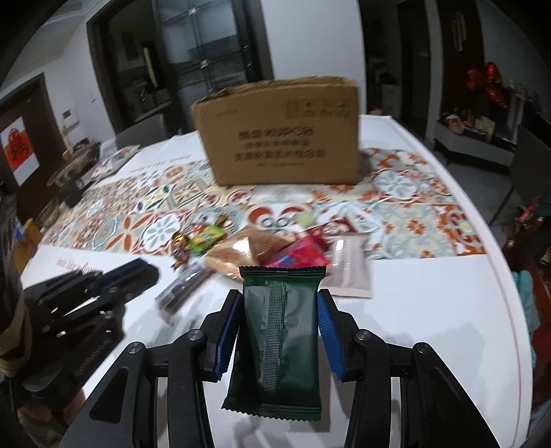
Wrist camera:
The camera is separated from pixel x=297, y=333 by 10.4 centimetres.
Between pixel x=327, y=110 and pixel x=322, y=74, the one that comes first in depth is pixel x=327, y=110.
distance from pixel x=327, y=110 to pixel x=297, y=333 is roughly 24.3 centimetres
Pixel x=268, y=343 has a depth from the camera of 10.2 centimetres.
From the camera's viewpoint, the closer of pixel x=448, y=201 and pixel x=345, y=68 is pixel x=448, y=201.
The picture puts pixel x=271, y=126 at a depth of 25.4 centimetres.
